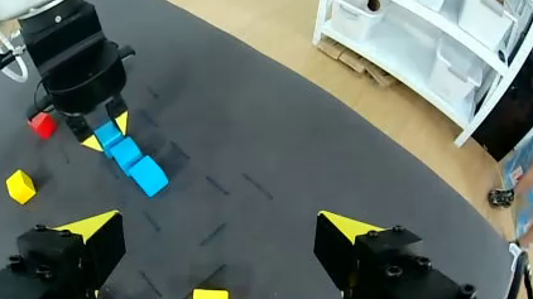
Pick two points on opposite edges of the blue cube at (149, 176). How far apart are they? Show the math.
Actual size ≈ 4.0 cm
Edge pixels: (138, 163), (161, 190)
Apparent size = √((161 − 138)² + (190 − 163)²) = 35 px
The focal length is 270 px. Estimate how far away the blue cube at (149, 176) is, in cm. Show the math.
Distance from the camera = focal length × actual size ÷ apparent size = 270 × 4.0 ÷ 35 = 30.9 cm
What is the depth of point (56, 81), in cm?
17.7
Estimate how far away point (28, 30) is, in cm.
16.4
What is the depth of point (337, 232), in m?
0.09
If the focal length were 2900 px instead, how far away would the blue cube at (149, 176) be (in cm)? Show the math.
Distance from the camera = focal length × actual size ÷ apparent size = 2900 × 4.0 ÷ 35 = 331.4 cm
